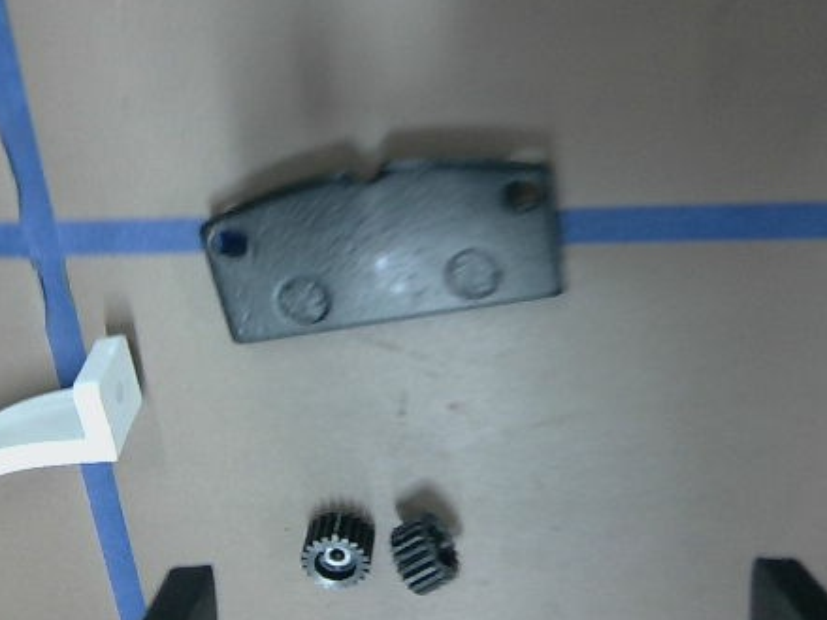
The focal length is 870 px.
Q: How wide does the bearing gear at [336, 554] measure?
A: 20 mm.
